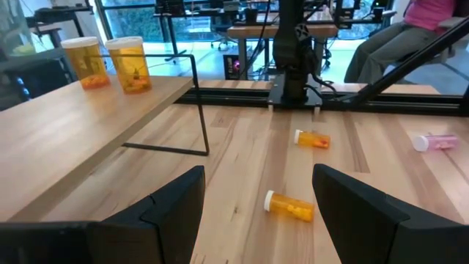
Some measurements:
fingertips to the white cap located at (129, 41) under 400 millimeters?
yes

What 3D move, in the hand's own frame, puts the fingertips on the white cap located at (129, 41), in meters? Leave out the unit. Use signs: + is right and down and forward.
[-0.144, -0.064, +0.216]

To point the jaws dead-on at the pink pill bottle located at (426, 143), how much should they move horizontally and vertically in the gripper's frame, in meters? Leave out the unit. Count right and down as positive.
[+0.312, +0.096]

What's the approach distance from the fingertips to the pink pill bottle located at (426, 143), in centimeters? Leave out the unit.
27.6

